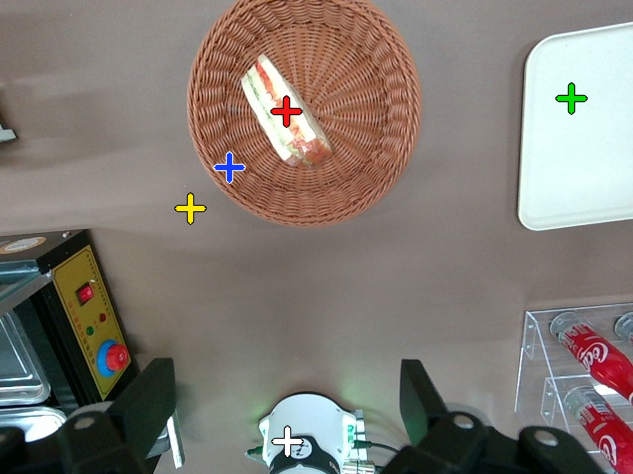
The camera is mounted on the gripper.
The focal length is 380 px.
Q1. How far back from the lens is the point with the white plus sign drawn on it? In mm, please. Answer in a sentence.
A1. From the lens, the point with the white plus sign drawn on it is about 634 mm away.

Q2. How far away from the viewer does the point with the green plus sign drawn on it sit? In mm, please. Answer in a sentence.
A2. From where the picture was taken, the point with the green plus sign drawn on it is about 512 mm away.

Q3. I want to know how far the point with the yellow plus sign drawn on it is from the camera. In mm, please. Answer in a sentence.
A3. The z-distance from the camera to the point with the yellow plus sign drawn on it is 590 mm.

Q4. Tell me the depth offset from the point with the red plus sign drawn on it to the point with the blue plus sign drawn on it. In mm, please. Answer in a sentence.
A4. Along the depth axis, the point with the blue plus sign drawn on it lies beyond the point with the red plus sign drawn on it by 95 mm.

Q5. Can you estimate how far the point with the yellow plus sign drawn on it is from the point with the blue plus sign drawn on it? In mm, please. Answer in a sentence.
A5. A straight line from the point with the blue plus sign drawn on it to the point with the yellow plus sign drawn on it would be 110 mm long.

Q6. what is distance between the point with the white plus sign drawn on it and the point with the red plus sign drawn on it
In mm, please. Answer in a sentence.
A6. The straight-line distance between the point with the white plus sign drawn on it and the point with the red plus sign drawn on it is 521 mm.

